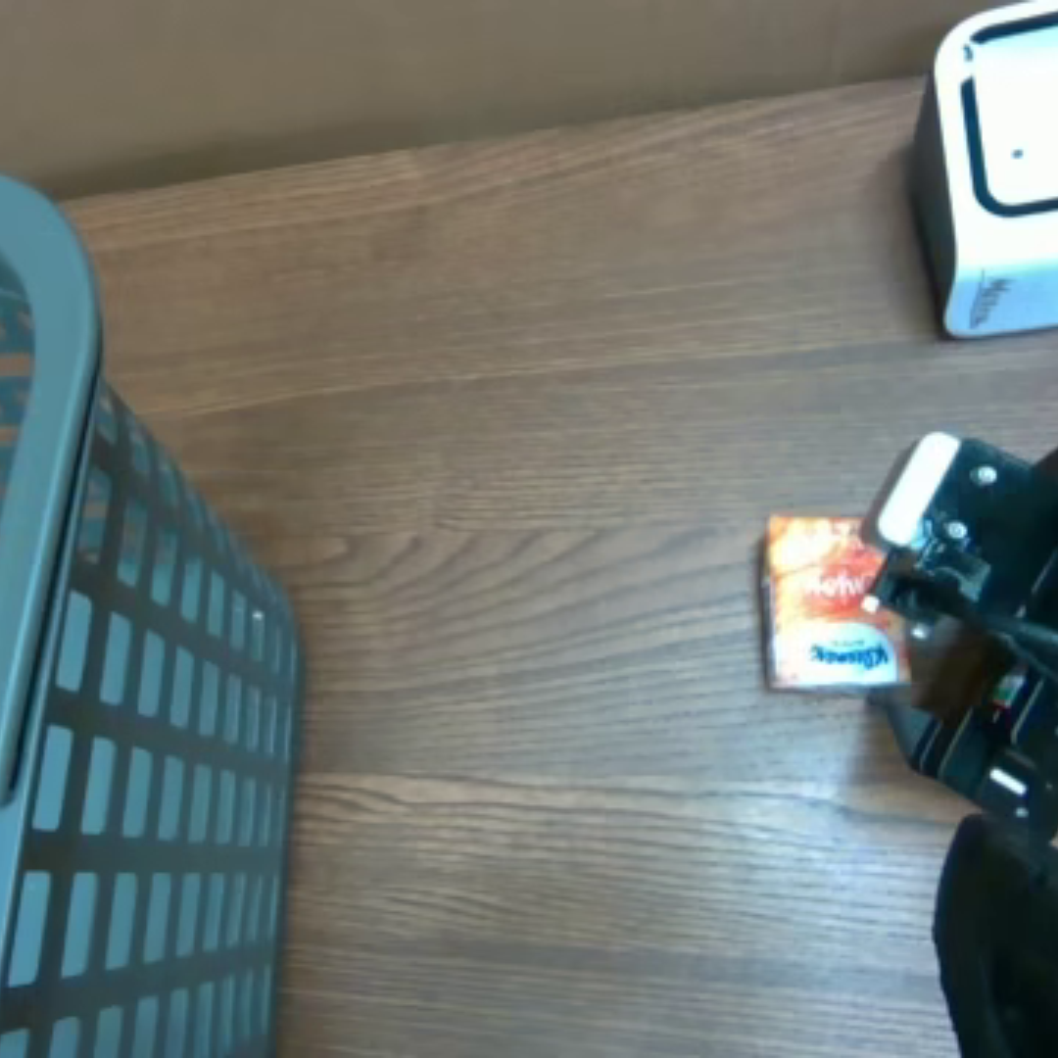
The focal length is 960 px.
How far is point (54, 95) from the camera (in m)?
0.600
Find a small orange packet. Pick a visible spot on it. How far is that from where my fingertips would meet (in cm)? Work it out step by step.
Where the fingertips would meet: at (410, 869), depth ~ 9.5 cm
Small orange packet: at (839, 645), depth ~ 39.9 cm
Ahead = object depth - fingertip depth = 39.9 - 9.5 = 30.4 cm
Right of the fingertips ~ 17.7 cm
Down from the fingertips ~ 1.4 cm
Straight-line distance = sqrt(ahead**2 + right**2 + down**2) = sqrt(30.4**2 + 17.7**2 + 1.4**2) = 35.2 cm
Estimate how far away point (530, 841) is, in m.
0.435
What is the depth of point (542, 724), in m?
0.451
